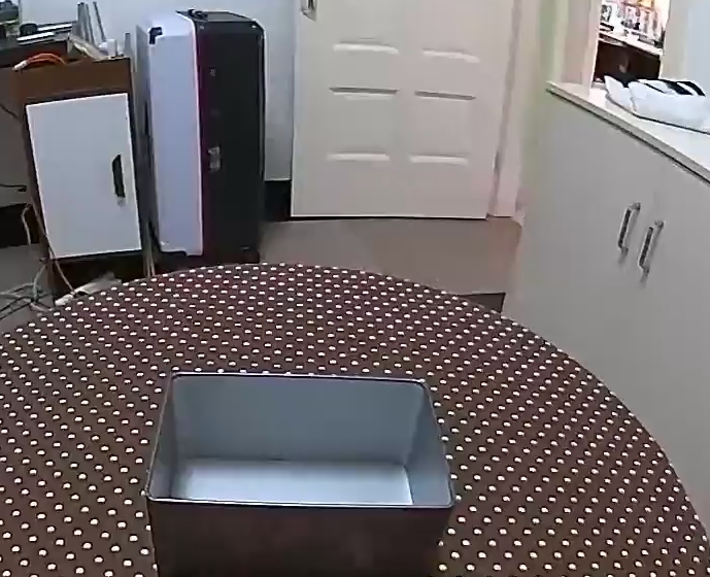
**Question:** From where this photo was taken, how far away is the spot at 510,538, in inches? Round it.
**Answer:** Maybe 14 inches.

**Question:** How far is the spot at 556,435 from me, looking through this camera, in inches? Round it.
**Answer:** Somewhere near 17 inches.

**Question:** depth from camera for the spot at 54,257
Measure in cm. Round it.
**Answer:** About 165 centimeters from the camera.

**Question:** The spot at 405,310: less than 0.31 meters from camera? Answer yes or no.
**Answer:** No.

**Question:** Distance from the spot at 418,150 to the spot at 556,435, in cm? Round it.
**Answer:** Roughly 208 centimeters in a straight line.

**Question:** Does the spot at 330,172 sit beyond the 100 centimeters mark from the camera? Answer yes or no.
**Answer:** Yes.

